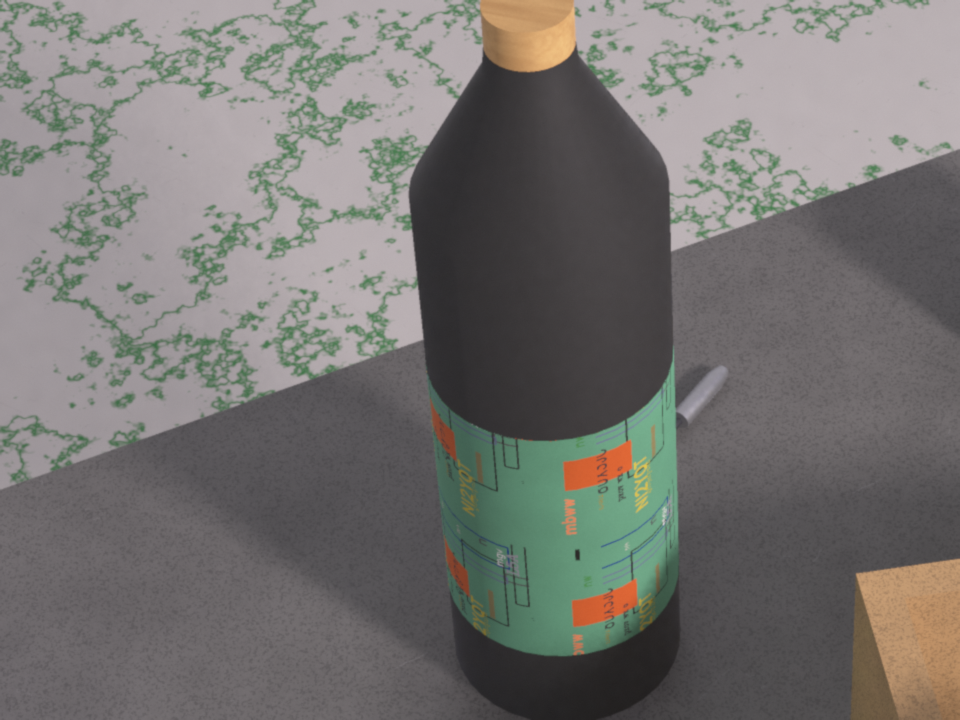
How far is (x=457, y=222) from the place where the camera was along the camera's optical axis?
1.014 meters

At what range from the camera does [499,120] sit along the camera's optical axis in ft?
3.269

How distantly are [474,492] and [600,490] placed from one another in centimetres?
4.6

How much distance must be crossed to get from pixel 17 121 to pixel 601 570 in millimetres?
1615

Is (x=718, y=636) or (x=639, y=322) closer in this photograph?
(x=639, y=322)

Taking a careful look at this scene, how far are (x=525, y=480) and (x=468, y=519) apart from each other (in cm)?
4.1

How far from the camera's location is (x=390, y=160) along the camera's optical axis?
2576mm

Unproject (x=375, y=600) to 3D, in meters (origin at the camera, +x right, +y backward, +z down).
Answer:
(-0.041, -1.221, 0.095)

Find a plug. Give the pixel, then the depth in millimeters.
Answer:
(700, 396), 1279 millimeters

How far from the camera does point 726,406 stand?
1285 mm

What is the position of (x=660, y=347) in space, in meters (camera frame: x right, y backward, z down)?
(0.062, -1.064, -0.004)

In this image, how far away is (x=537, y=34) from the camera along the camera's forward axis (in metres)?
0.975

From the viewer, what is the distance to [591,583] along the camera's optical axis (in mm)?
1117

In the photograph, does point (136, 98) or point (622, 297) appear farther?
point (136, 98)

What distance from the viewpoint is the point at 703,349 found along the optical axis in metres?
1.310

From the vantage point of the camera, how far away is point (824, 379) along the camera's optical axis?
1.293 metres

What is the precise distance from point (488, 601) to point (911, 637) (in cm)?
17.3

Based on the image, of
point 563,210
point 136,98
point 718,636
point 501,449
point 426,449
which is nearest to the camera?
point 563,210
